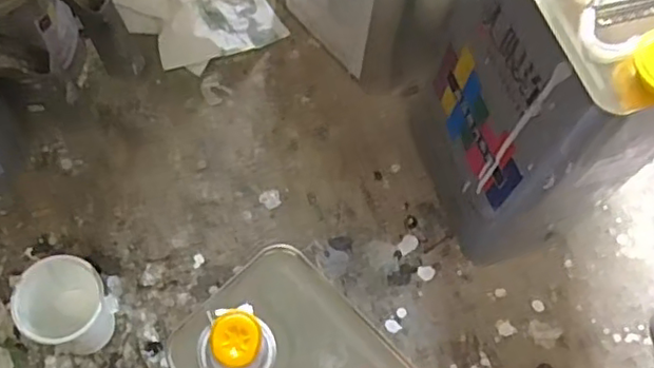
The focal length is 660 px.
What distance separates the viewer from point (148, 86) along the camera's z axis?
67.1 centimetres

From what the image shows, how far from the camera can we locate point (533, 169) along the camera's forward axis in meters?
0.469

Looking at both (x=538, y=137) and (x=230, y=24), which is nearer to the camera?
(x=538, y=137)

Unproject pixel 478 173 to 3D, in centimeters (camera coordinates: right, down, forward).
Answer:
(12.2, -0.7, 54.8)

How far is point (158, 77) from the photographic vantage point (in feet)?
2.221

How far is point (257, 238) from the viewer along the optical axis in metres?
0.609

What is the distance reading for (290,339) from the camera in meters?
0.415

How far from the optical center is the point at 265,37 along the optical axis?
27.77 inches

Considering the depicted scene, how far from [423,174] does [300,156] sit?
121mm

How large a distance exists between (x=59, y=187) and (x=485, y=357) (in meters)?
0.420

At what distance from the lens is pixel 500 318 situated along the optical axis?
1.941 feet

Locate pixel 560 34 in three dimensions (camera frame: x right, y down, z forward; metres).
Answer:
(0.136, -0.087, 0.404)

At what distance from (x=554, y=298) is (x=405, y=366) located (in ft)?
0.801

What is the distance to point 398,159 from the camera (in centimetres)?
65.7

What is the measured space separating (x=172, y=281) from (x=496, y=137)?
0.990 ft

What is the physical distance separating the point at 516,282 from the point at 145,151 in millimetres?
370

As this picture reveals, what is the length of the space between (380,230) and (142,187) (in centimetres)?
22.8

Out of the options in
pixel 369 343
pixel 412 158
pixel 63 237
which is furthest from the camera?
pixel 412 158

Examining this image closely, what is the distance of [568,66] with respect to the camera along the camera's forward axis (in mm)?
402

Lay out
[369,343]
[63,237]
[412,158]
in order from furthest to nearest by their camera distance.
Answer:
[412,158] > [63,237] > [369,343]

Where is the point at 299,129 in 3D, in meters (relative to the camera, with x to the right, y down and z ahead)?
(-0.029, -0.053, 0.660)
